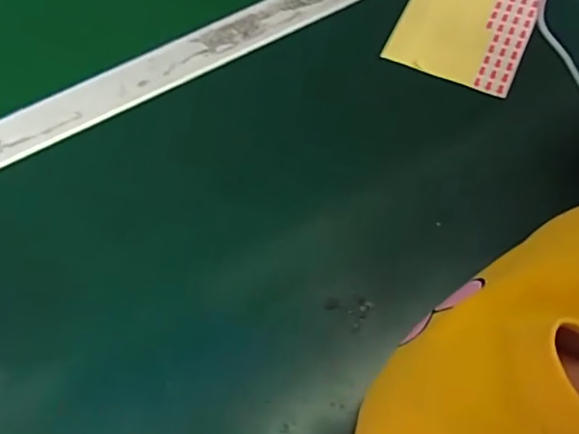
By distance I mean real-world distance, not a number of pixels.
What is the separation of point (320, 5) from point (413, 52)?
91 millimetres

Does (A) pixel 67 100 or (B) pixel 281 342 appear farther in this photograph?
(B) pixel 281 342

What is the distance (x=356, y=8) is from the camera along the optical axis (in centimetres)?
47.6

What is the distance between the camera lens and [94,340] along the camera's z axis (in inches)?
31.79

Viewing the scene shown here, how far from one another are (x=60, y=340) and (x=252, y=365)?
0.29 metres

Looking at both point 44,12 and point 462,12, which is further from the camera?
point 44,12

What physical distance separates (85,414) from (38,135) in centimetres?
52.3

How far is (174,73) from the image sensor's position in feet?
1.44

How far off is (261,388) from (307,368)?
8.0 centimetres

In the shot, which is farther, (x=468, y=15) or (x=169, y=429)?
(x=169, y=429)

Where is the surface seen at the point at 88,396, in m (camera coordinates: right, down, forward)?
(-0.286, 0.258, 0.807)

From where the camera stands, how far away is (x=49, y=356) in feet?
2.56

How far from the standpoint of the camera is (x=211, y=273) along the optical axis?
2.813ft

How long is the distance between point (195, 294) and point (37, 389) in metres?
0.25

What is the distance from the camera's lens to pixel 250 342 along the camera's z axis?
89.4 centimetres

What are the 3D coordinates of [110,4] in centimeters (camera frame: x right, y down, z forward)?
(-21.5, -25.7, 69.1)

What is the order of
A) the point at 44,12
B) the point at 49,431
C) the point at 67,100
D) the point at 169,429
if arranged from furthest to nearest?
the point at 169,429 > the point at 49,431 > the point at 44,12 > the point at 67,100

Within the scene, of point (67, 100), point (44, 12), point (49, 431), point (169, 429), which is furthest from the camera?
point (169, 429)

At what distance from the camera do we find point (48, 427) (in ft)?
2.56

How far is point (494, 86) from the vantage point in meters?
0.42

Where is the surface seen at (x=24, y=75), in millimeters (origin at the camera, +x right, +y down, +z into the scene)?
(-342, -183, 743)

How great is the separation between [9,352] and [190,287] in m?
0.25

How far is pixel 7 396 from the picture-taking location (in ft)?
2.47
